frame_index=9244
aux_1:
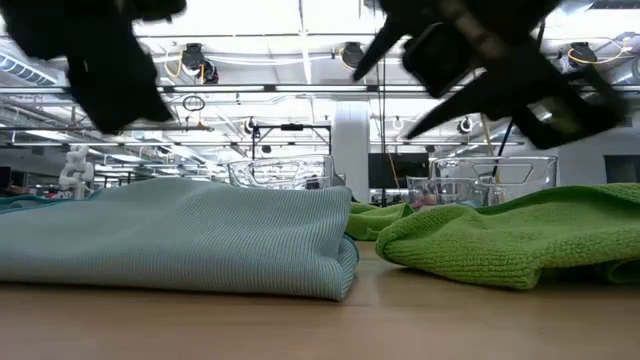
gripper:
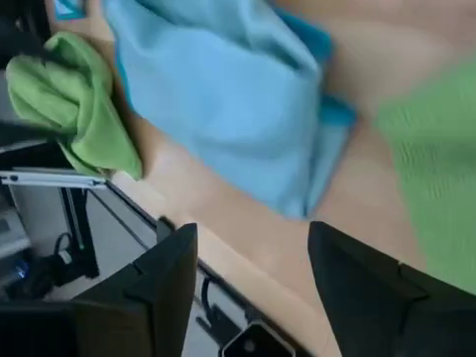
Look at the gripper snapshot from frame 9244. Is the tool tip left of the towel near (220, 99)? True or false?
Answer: False.
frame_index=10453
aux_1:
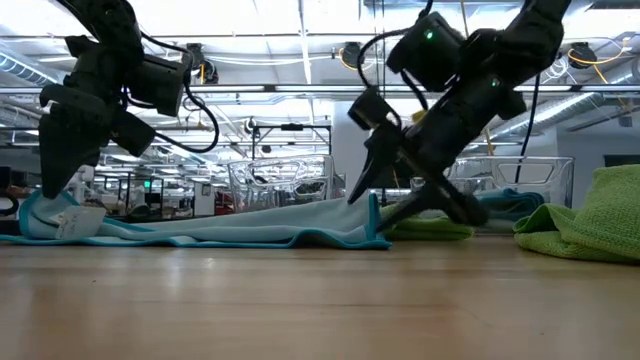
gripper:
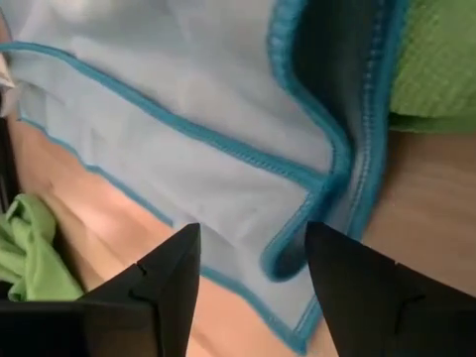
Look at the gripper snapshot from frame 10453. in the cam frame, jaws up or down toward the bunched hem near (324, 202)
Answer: Up, as the camera sees it.
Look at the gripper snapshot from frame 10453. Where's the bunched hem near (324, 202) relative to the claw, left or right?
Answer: For the bunched hem near (324, 202), it's right.
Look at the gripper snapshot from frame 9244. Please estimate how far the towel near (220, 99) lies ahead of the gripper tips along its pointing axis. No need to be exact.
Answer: It's 8 centimeters.
